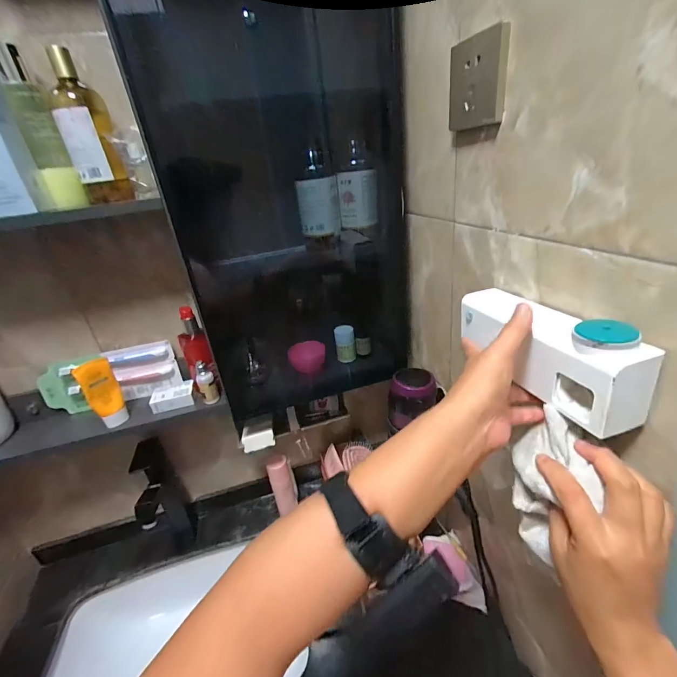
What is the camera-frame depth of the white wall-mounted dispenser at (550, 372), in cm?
35.2
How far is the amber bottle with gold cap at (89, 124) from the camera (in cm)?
49.6
